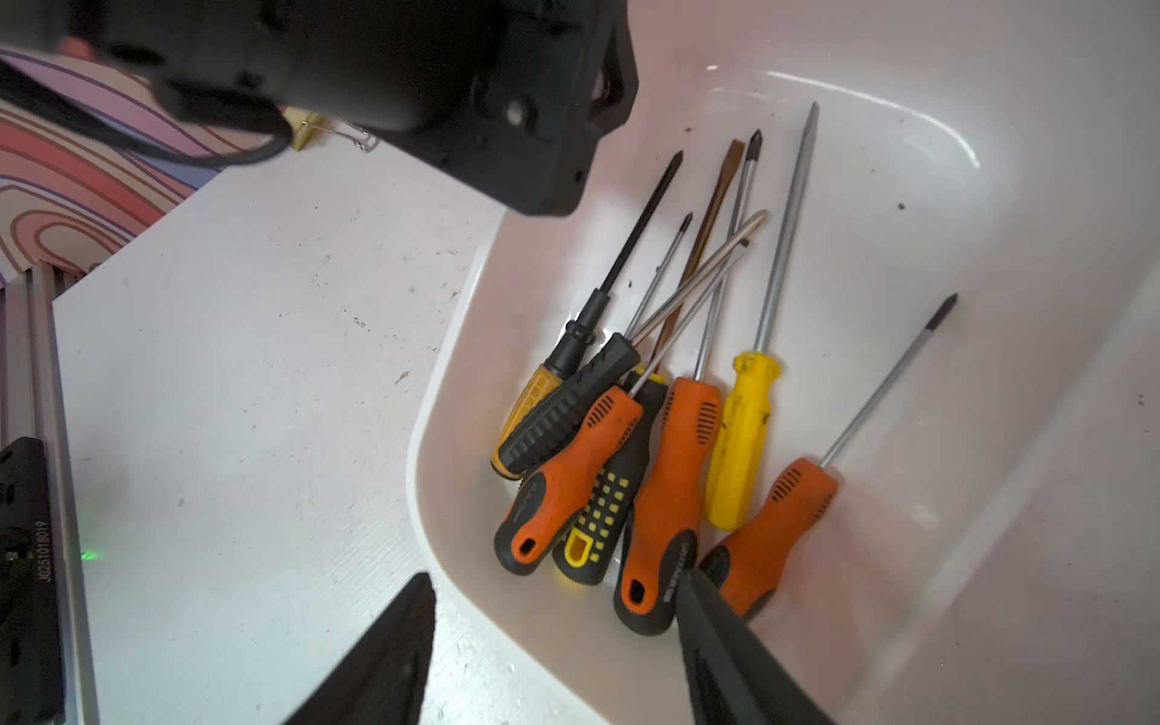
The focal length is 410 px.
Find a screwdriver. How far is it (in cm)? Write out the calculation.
Location: (734, 464)
Opposite edges: (720, 528), (818, 106)
Size in the image = sqrt((818 - 720)^2 + (528 - 106)^2) = 433 px
Real size: about 18.2 cm
Depth = focal length * real size / size in the image = 410 * 18.2 / 433 = 17.2 cm
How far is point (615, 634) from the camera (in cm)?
16.8
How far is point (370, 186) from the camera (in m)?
0.347
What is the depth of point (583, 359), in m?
0.207
